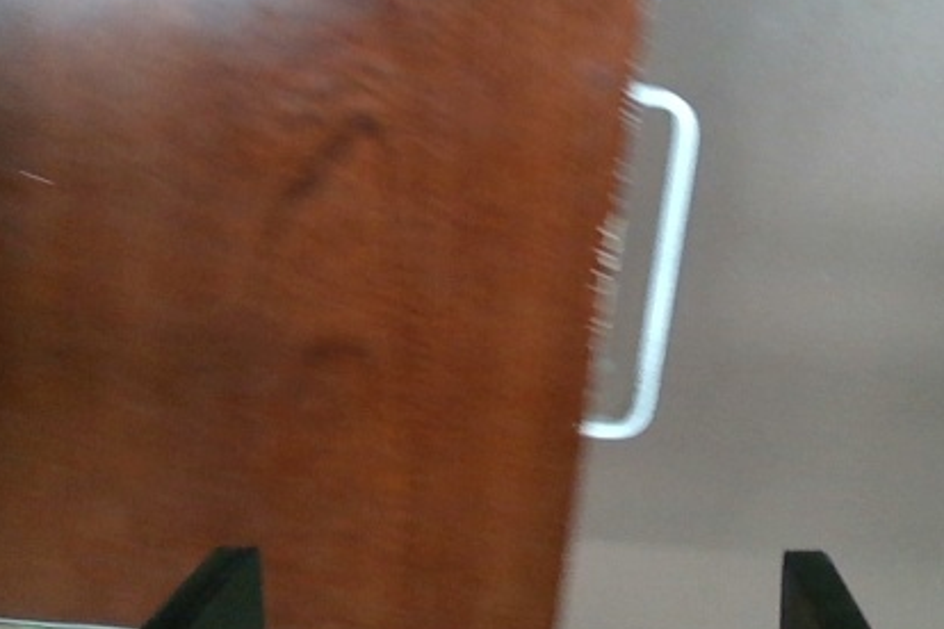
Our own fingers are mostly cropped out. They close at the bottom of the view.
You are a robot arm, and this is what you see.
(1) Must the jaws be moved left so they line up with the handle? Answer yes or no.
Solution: no
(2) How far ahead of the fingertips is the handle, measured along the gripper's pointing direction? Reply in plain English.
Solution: 0.422 m in the pointing direction.
